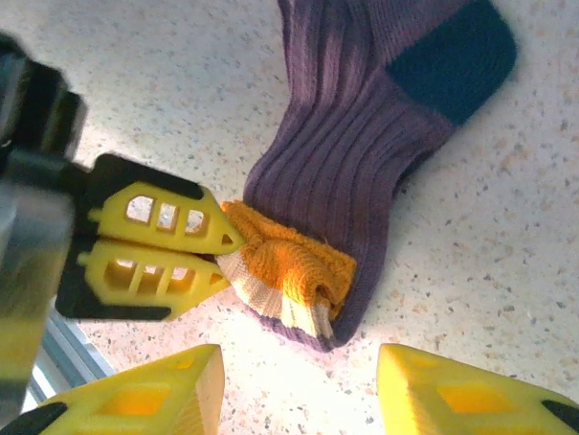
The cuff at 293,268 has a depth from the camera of 14 centimetres.
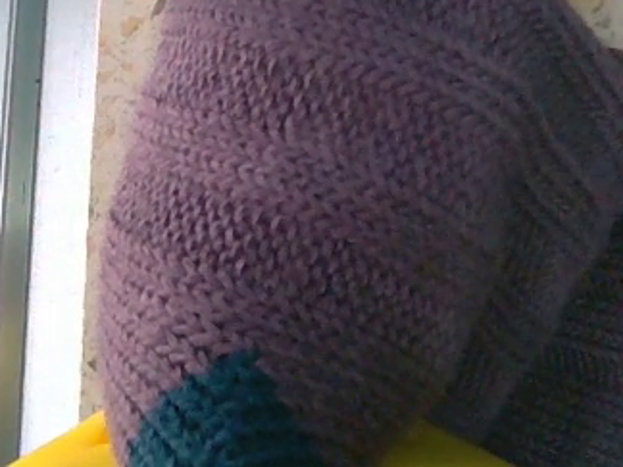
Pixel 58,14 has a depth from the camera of 16 centimetres.
